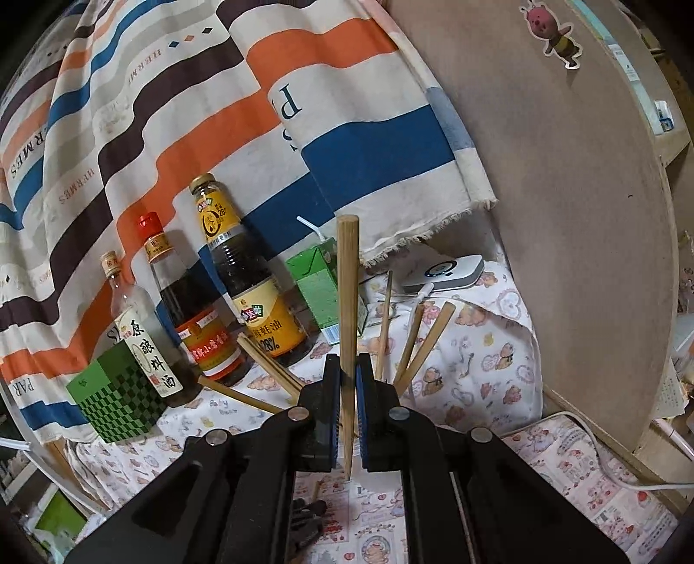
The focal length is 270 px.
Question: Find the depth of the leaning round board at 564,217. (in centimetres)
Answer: 14.5 centimeters or so.

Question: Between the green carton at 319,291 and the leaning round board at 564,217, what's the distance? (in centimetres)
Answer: Somewhere around 24.1 centimeters.

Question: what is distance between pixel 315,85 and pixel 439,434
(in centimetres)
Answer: Roughly 25.9 centimeters.

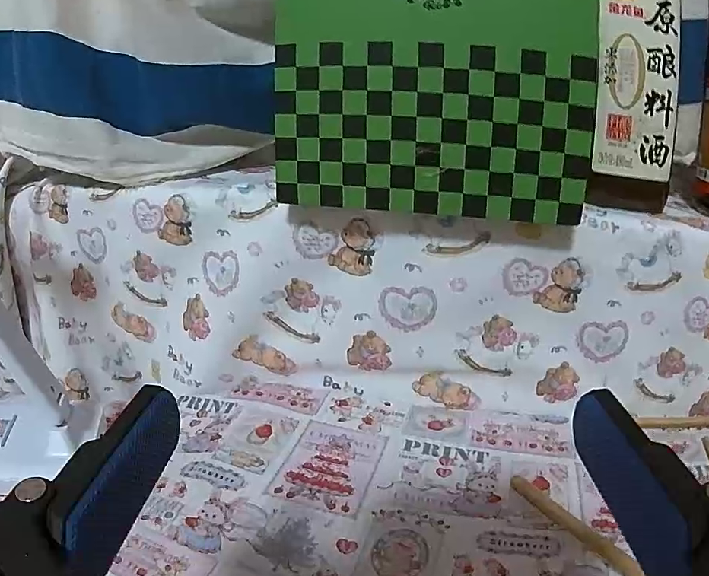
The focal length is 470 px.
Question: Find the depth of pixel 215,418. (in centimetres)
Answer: 31.0 centimeters or so.

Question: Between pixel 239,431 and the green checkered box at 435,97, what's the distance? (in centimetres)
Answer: Somewhere around 23.5 centimeters.

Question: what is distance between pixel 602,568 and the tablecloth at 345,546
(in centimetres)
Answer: Roughly 13.2 centimeters.

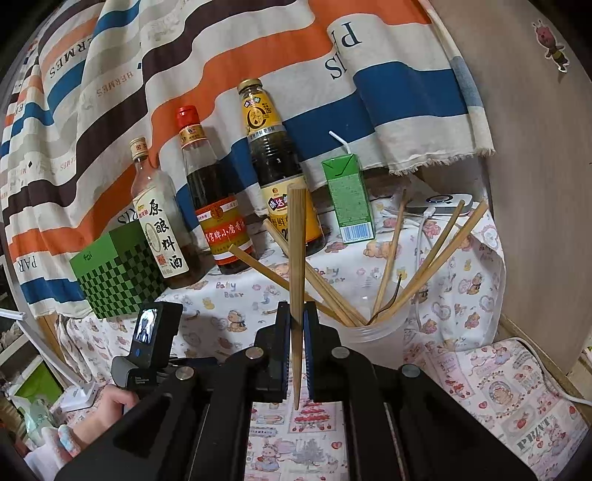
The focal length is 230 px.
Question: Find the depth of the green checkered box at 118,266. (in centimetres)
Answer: 26.3 centimeters or so.

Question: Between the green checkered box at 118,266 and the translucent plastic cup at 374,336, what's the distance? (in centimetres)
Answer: Somewhere around 35.1 centimeters.

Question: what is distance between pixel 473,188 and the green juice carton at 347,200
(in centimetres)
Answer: Roughly 20.4 centimeters.

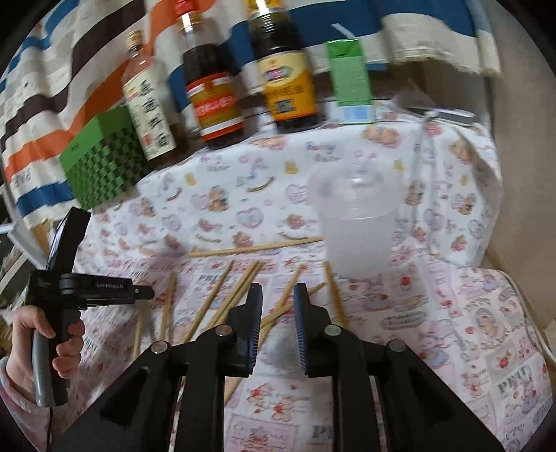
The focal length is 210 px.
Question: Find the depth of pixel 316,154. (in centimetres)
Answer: 22.6 centimeters or so.

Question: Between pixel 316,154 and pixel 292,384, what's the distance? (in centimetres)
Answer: Somewhere around 22.9 centimeters.

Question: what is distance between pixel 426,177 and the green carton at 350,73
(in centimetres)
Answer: Roughly 15.5 centimeters.

